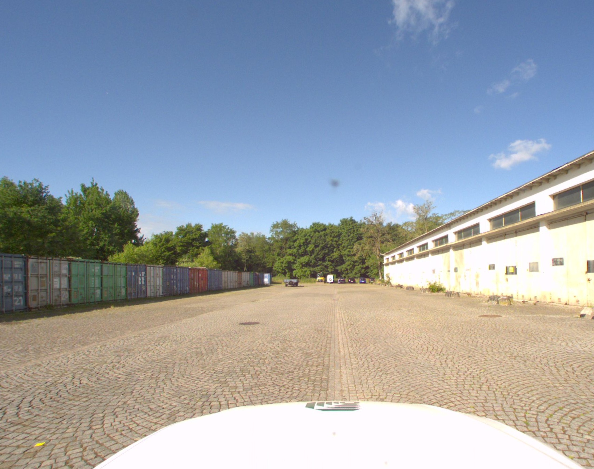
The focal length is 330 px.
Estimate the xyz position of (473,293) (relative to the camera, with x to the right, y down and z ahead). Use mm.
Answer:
(12458, 4045, 21723)

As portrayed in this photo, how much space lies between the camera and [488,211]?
19.6 metres

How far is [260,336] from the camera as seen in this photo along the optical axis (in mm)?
8420

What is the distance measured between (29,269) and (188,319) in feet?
28.5

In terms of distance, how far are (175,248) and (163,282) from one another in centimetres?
5251

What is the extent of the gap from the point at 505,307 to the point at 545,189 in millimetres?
5831

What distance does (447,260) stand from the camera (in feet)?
89.5

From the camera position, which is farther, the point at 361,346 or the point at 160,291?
the point at 160,291

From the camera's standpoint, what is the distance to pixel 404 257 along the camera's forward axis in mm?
42324

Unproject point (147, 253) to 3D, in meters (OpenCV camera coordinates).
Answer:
(-15.18, 2.14, 35.73)

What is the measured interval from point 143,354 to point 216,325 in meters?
4.12

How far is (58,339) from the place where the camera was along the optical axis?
899 centimetres

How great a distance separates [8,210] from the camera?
125 feet

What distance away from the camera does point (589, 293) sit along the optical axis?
449 inches

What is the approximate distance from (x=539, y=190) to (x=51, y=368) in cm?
1839

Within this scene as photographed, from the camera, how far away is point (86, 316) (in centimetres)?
1429

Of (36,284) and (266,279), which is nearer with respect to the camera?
(36,284)

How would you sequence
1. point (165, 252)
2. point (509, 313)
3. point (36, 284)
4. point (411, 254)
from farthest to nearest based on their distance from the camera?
point (165, 252)
point (411, 254)
point (36, 284)
point (509, 313)

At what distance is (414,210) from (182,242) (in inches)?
1961

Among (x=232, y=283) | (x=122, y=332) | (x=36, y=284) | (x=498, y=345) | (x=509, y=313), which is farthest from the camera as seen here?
(x=232, y=283)

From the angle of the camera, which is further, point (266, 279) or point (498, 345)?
point (266, 279)

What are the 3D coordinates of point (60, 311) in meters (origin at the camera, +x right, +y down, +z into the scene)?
(-10.95, 3.64, 16.28)

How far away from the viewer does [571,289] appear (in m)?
12.4
